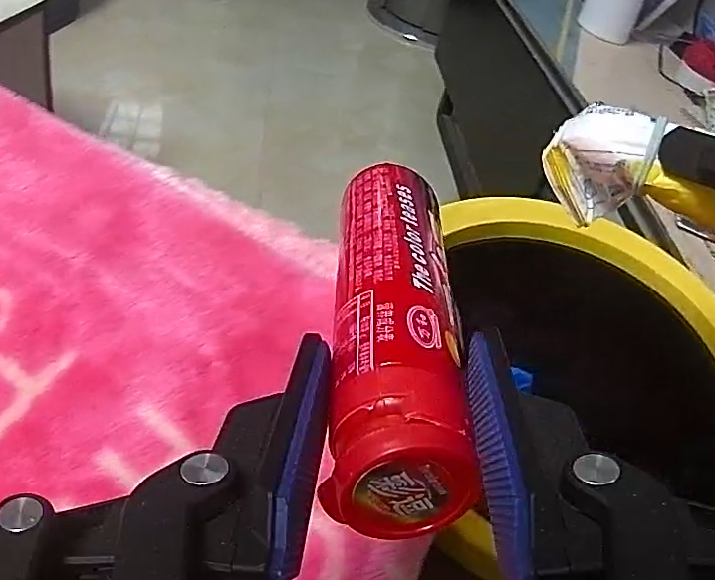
Operator: dist point (44, 313) to point (429, 56)? Answer in inches. Format: JSON
Robot: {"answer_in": 67.0}
Operator: At which pixel can you see a red candy tube, and how far away, in inches? Format: JSON
Robot: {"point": [394, 344], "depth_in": 4.5}
